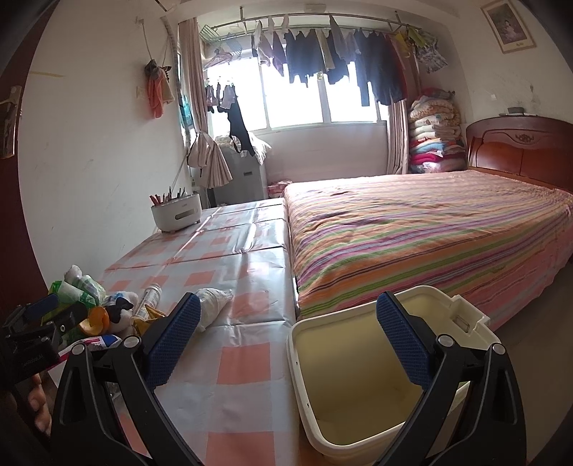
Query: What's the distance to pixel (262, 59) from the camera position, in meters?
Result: Approximately 1.860 m
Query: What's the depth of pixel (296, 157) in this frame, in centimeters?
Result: Approximately 271.3 cm
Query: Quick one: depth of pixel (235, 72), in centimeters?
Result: Approximately 231.1 cm
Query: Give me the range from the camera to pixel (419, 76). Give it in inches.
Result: Approximately 85.5 in
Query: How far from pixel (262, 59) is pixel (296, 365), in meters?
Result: Approximately 2.669 m
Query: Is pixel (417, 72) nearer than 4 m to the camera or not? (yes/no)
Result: Yes
